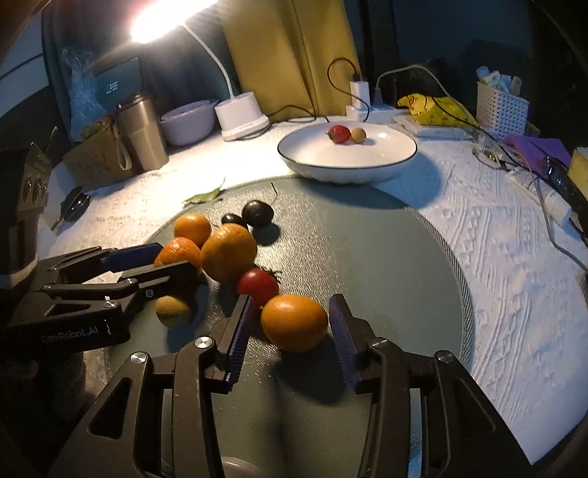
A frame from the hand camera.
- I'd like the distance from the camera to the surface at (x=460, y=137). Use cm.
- about 29.6 cm
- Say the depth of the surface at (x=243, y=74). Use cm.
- about 39.4 cm
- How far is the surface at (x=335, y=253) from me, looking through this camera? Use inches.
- about 6.9 in
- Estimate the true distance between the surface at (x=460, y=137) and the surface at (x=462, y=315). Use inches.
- about 14.0 in
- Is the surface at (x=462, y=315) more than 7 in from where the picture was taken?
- no
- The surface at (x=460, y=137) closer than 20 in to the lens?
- yes
